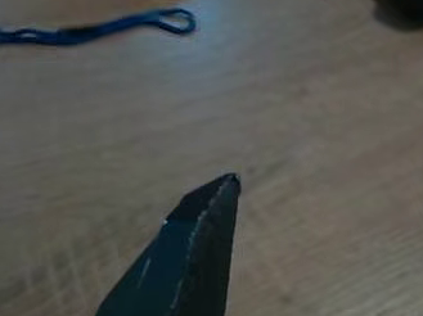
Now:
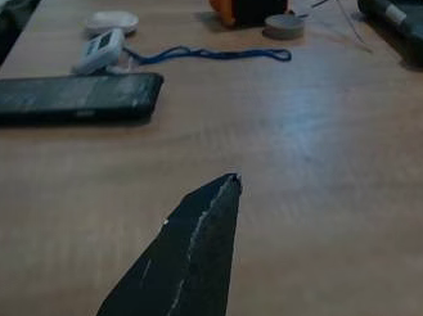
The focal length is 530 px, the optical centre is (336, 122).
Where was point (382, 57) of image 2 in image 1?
[342, 3]
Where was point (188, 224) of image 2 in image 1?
on the gripper
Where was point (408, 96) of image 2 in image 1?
[410, 90]
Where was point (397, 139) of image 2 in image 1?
out of view
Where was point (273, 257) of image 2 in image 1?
out of view
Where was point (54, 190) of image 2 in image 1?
out of view
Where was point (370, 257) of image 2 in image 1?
out of view
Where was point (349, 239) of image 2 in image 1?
out of view
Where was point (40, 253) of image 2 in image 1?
out of view
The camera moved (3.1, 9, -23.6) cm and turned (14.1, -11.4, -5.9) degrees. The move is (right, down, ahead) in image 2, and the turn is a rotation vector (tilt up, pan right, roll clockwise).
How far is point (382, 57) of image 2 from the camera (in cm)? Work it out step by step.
Match in image 1: (342, 3)
Lens distortion: small
Corrected for the turn = (342, 3) rotated by (-14.1, 11.4, 5.9) degrees = (454, 141)
Disparity in y = 141 - 57 = 84 px
Pixels from centre = 141 - 122 = 19 px
Depth = (focal length · move down - pixels from centre · move ahead) / disparity = (530 · 9 - 19 · (-23.6)) / 84 = (4770 - (-448.4)) / 84 = 5218.4 / 84 = 62.1 cm
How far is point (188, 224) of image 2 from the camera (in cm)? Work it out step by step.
Match in image 1: it moves with the camera, so can't triangulate
Estimated depth ≈ 8.8 cm
